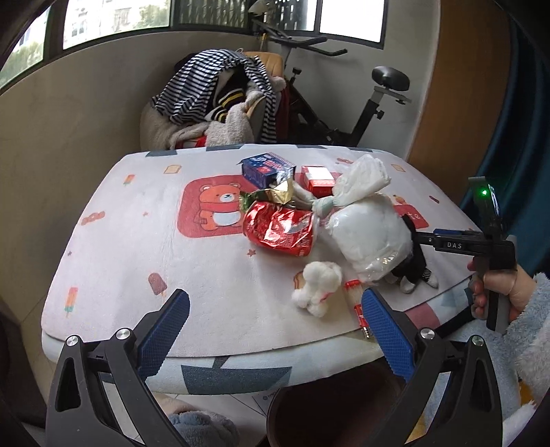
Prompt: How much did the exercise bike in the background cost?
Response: Can't tell from the photo

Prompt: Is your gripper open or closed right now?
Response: My gripper is open.

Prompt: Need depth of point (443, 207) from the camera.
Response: roughly 435 mm

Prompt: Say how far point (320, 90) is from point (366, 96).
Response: roughly 316 mm

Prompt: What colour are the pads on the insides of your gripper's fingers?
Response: Blue

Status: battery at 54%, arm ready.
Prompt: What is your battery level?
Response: My battery is at 54%.

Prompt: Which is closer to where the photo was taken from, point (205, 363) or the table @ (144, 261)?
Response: point (205, 363)

